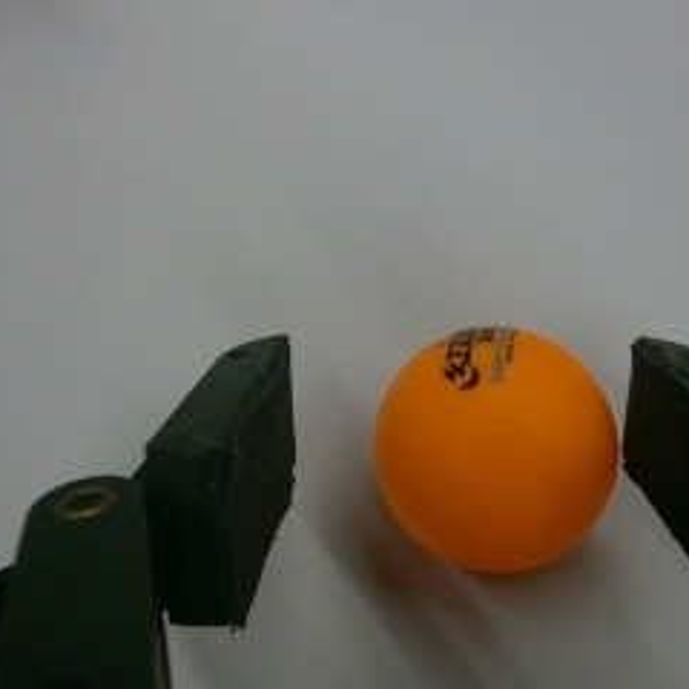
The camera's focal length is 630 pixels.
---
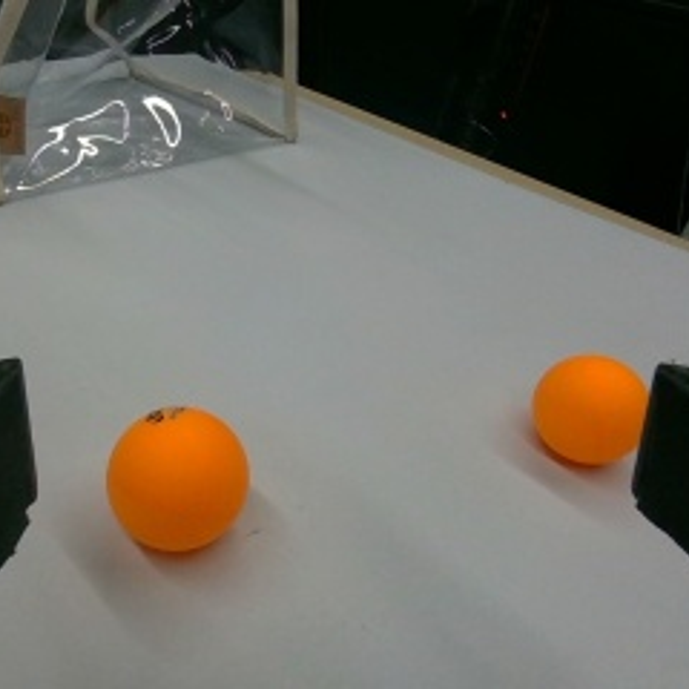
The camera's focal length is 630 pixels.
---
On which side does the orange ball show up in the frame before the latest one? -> Right.
